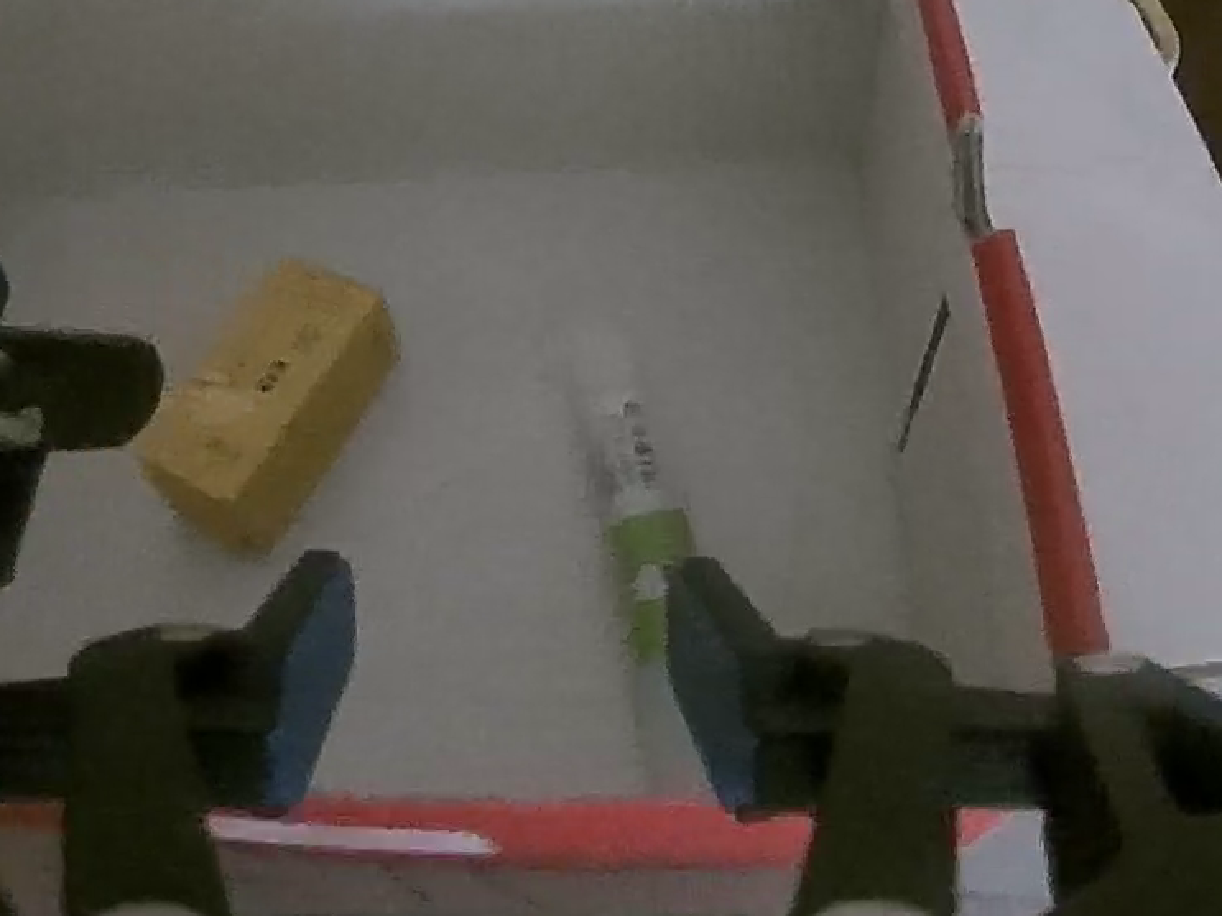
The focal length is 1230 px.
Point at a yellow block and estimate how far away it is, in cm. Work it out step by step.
Pixel: (244, 441)
Edges: (188, 520), (350, 282)
Apparent size = √((350 − 188)² + (520 − 282)²) = 288 px
Real size ≈ 7.4 cm
Depth = focal length × real size / apparent size = 1230 × 7.4 / 288 = 31.6 cm
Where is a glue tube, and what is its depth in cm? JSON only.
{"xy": [645, 523], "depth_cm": 28.4}
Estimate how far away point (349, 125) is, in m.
0.36
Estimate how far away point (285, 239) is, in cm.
37.2
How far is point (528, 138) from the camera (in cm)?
36.2
